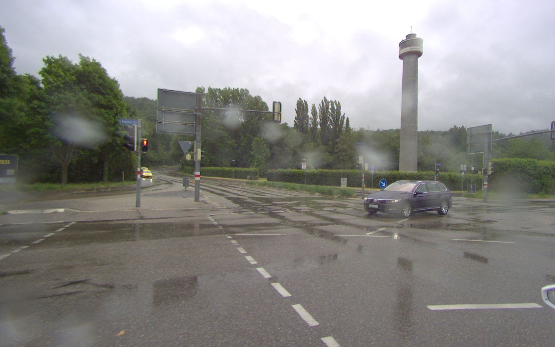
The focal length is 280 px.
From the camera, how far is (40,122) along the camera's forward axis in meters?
26.2

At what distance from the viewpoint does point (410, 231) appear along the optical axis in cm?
780

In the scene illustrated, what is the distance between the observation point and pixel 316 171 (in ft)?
162

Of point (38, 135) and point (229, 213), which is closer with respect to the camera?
point (229, 213)

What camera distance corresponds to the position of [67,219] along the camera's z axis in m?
8.90

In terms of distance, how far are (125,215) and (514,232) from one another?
40.6 feet

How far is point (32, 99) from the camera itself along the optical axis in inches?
867

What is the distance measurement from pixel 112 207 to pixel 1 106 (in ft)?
42.6

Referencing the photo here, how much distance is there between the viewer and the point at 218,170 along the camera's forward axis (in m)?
77.7

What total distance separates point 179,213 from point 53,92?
25148 millimetres

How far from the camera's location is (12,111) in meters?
18.3

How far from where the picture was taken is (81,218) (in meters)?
9.09

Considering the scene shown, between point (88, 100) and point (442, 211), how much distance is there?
27.4 m

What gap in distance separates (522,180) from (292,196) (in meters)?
26.7

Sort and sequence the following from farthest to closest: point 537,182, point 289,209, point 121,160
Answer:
point 121,160 > point 537,182 > point 289,209

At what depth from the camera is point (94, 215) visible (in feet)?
32.1

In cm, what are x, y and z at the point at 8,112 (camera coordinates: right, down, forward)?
(-1693, -380, 1775)

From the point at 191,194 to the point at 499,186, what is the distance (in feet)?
117

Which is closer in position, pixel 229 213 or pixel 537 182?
pixel 229 213

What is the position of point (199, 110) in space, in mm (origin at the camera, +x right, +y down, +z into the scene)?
(-4609, -3570, 16315)

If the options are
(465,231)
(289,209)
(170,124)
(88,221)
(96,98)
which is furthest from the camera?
(96,98)

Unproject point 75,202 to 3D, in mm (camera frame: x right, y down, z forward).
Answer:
(-8841, 1107, 12350)

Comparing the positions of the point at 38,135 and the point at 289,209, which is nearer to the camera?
the point at 289,209
